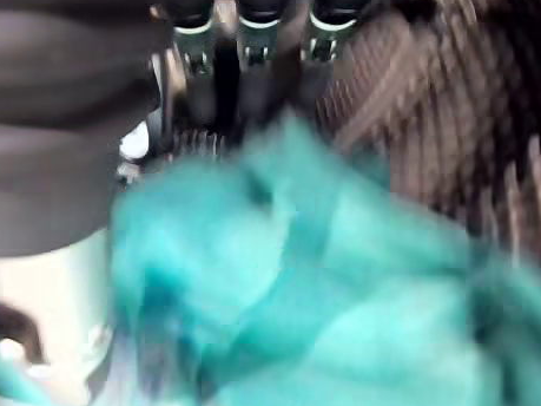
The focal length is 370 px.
Input: The point at (47, 365) and the point at (327, 156): which is further from the camera? Tell me briefly.
Output: The point at (327, 156), by depth.
Input: the depth at the point at (63, 329)? Tell me briefly.
Output: Its depth is about 0.073 m.
Input: In this image, which is closer: the point at (74, 386) or the point at (30, 203)? Tell me briefly.
Output: That would be the point at (30, 203).
